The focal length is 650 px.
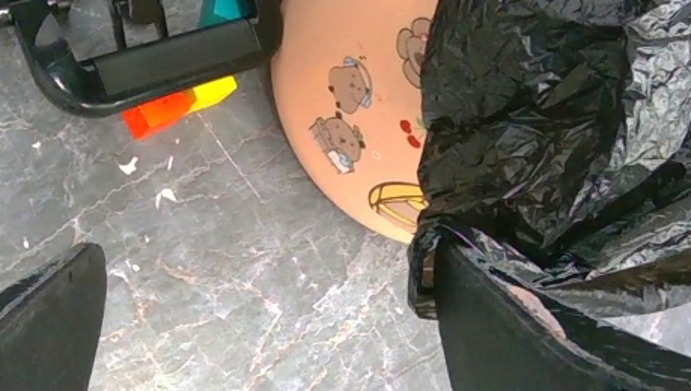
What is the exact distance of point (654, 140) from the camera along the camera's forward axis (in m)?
0.146

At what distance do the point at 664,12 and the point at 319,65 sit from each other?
0.195 metres

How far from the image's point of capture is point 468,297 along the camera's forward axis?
125mm

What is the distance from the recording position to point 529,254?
0.500 feet

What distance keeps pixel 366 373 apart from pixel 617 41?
27.4cm

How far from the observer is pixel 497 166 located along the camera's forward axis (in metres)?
0.157

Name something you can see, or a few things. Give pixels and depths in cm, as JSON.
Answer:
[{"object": "bin", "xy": [351, 8], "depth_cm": 29.3}, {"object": "bag", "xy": [666, 38], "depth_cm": 14.4}]

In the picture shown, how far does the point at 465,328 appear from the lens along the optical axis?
5.05 inches

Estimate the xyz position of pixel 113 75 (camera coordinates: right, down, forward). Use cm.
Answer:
(-10.7, -5.5, 28.7)

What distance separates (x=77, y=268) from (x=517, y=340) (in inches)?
3.21

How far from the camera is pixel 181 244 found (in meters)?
0.333

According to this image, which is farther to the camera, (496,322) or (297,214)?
(297,214)

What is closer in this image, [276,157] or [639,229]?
[639,229]

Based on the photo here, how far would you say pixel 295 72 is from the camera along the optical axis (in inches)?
13.38

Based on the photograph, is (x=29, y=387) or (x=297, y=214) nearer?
(x=29, y=387)

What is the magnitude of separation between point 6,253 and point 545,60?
0.246 m

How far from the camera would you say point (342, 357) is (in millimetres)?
374

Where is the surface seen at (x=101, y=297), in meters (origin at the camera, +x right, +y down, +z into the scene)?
(-0.055, 0.023, 0.141)
